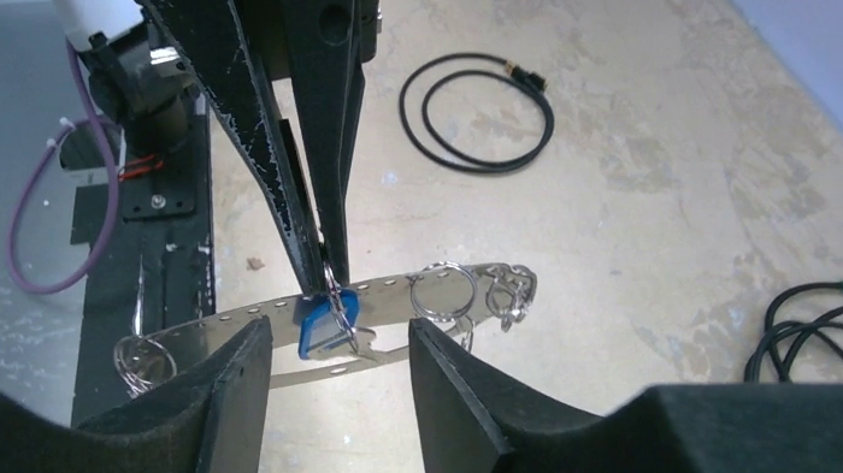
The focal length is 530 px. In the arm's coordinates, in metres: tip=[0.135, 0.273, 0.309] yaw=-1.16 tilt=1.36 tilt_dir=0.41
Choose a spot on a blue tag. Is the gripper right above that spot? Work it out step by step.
Blue tag: pixel (322, 335)
Spot straight below the gripper: (339, 335)
Error right in the image ≈ -0.006 m
Error up in the image ≈ 0.001 m
Image right, in the arm's axes = (cos(yaw), sin(yaw)) = (cos(-1.16), sin(-1.16)) = (0.399, -0.917)
Image up, in the arm's axes = (-sin(yaw), cos(yaw)) = (0.917, 0.399)
Move = error right · image right + error up · image up = -0.006 · (0.399, -0.917) + 0.001 · (0.917, 0.399) = (-0.001, 0.006) m
New position = tip + move = (0.135, 0.273) + (-0.001, 0.006) = (0.134, 0.279) m
Length of the move = √((-0.001)² + 0.006²) = 0.006 m
Lined up (within 0.02 m)? 0.006 < 0.02, so yes
